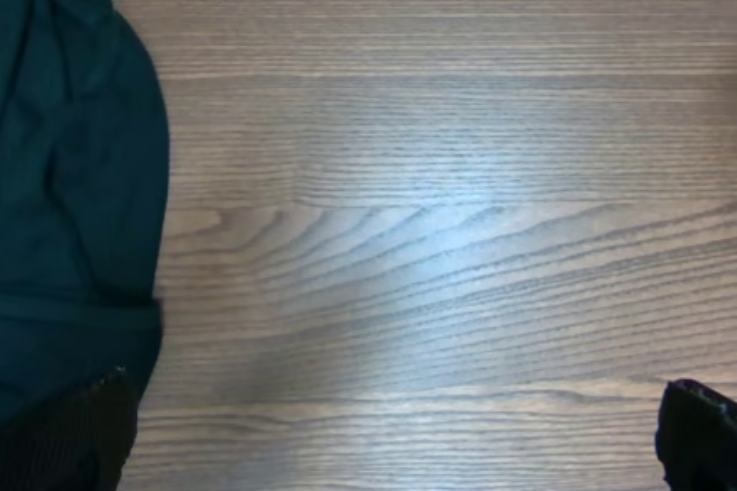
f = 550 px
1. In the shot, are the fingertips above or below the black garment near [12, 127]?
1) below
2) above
1
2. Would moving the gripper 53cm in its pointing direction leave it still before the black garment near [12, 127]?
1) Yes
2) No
2
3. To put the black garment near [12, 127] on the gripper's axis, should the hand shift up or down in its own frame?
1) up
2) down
2
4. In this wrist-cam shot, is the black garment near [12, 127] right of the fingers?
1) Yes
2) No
2
